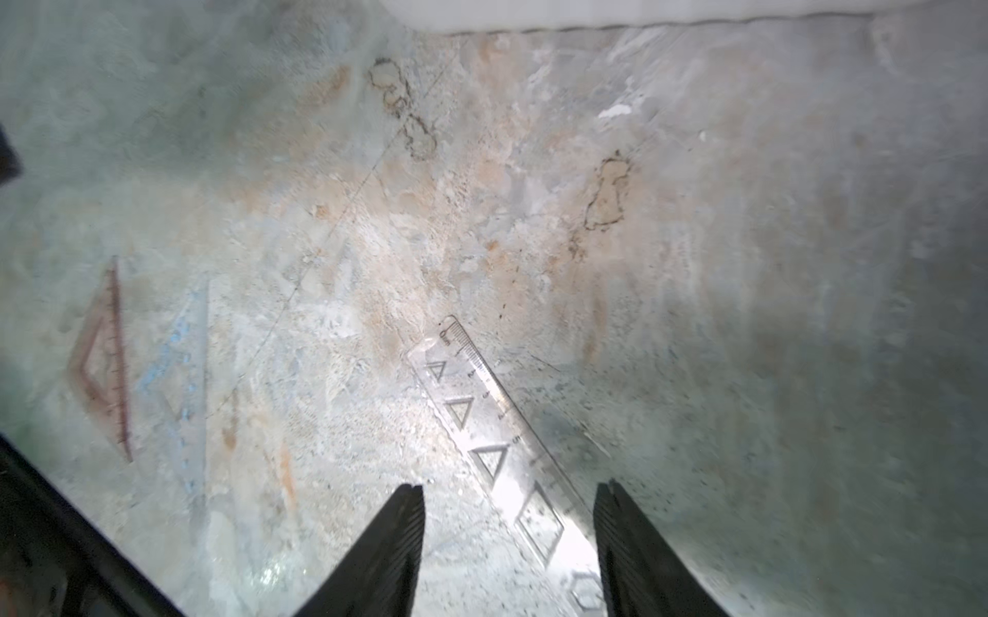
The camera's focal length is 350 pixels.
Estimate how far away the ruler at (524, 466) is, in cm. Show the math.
Real size ≈ 3.0 cm
Edge pixels: (487, 492), (547, 451)
Apparent size = √((547 − 487)² + (492 − 451)²) = 73 px
Depth = focal length × real size ÷ apparent size = 350 × 3.0 ÷ 73 = 14.4 cm
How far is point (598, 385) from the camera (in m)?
0.128
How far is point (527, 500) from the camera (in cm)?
13.4
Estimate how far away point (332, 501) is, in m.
0.159
